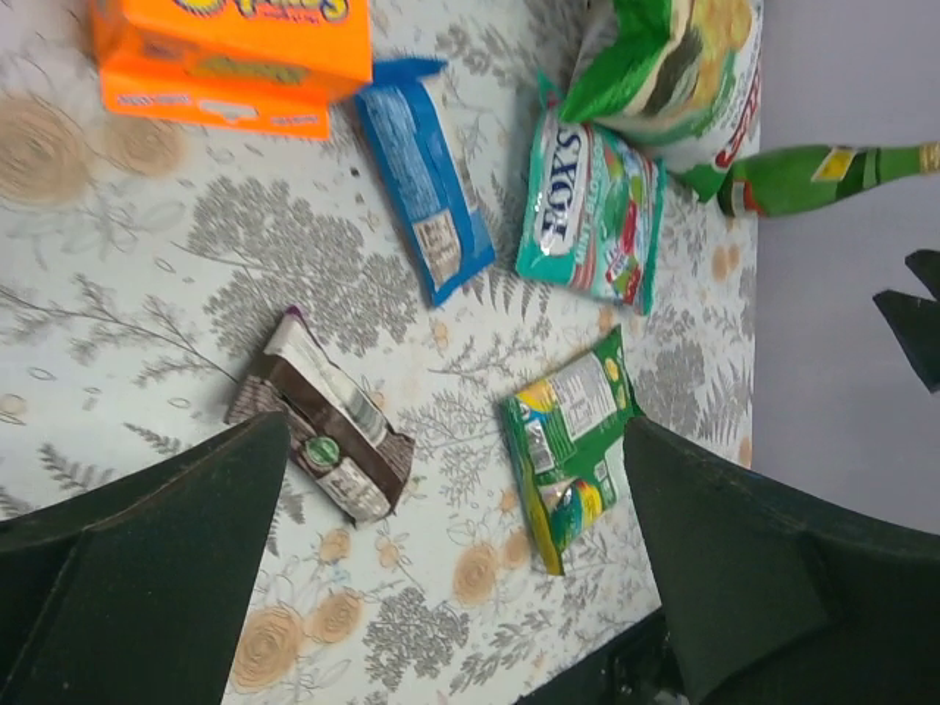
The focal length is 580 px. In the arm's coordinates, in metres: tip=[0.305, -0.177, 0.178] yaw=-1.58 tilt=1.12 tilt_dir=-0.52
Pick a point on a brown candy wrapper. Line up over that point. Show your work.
Brown candy wrapper: pixel (347, 447)
Where the gripper would land: (210, 402)
Error right in the picture ~ 0.059 m
Error up in the picture ~ -0.023 m
Picture right, in the arm's axes = (cos(yaw), sin(yaw)) = (cos(-1.58), sin(-1.58)) = (-0.009, -1.000)
Picture up, in the arm's axes = (-sin(yaw), cos(yaw)) = (1.000, -0.009)
Move = error right * picture right + error up * picture up = 0.059 * (-0.009, -1.000) + (-0.023) * (1.000, -0.009) = (-0.024, -0.059) m
Goal = tip + move = (0.305, -0.177) + (-0.024, -0.059) = (0.281, -0.236) m
Length of the move = sqrt((-0.024)**2 + (-0.059)**2) = 0.064 m
Lined up to begin with (within 0.02 m)? 0.064 >= 0.02, so no
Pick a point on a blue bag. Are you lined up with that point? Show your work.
Blue bag: pixel (403, 113)
Where the gripper would land: (210, 402)
Error right in the picture ~ 0.080 m
Error up in the picture ~ 0.146 m
Picture right, in the arm's axes = (cos(yaw), sin(yaw)) = (cos(-1.58), sin(-1.58)) = (-0.009, -1.000)
Picture up, in the arm's axes = (-sin(yaw), cos(yaw)) = (1.000, -0.009)
Move = error right * picture right + error up * picture up = 0.080 * (-0.009, -1.000) + 0.146 * (1.000, -0.009) = (0.145, -0.081) m
Goal = tip + move = (0.305, -0.177) + (0.145, -0.081) = (0.450, -0.258) m
Length of the move = sqrt(0.145**2 + (-0.081)**2) = 0.166 m
Lined up (within 0.02 m)? 0.166 >= 0.02, so no
